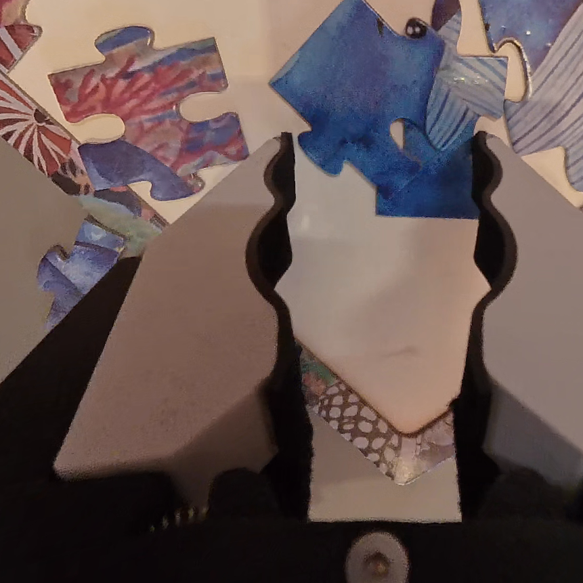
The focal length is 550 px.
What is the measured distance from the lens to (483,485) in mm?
197

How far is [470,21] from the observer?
12.6 centimetres

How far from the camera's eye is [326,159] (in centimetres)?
15.3

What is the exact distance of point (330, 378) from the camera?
192mm

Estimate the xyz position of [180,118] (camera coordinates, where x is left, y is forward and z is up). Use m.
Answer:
(0.030, 0.155, 0.050)

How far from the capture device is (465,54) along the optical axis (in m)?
0.130

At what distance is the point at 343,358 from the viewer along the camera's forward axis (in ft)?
0.615

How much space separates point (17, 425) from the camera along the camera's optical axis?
0.249ft

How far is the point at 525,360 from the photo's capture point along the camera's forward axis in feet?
0.238

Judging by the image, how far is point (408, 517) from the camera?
0.719ft
